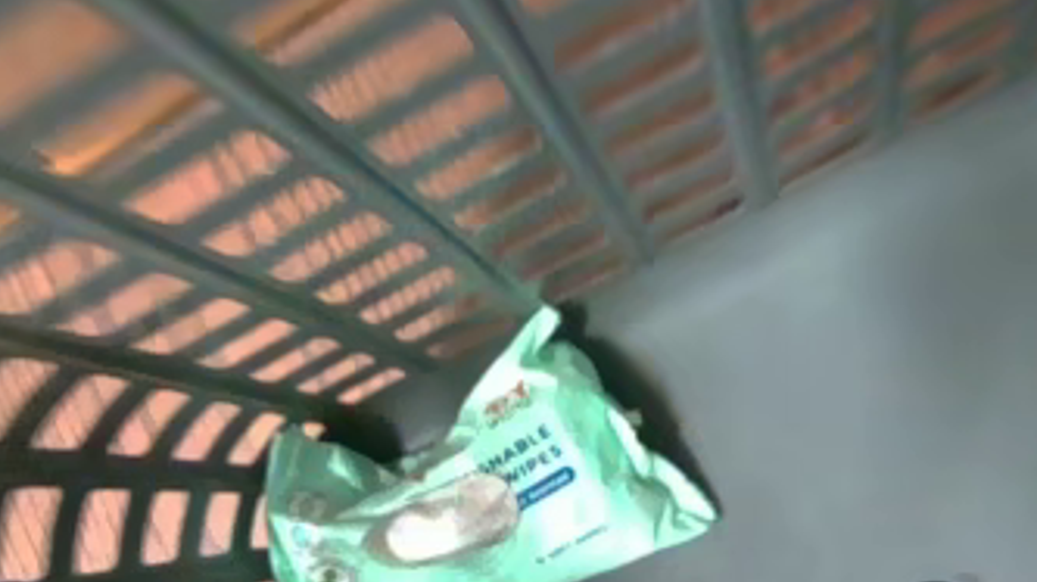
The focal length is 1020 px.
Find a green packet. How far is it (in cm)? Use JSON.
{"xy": [425, 546], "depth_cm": 27.8}
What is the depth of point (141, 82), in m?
0.139
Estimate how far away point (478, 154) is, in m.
0.197
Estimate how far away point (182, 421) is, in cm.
25.2
